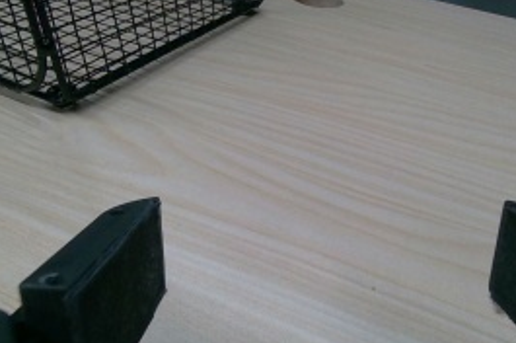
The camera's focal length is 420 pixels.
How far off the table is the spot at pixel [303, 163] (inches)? It's 0.0 inches up.
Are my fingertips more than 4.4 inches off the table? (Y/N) N.
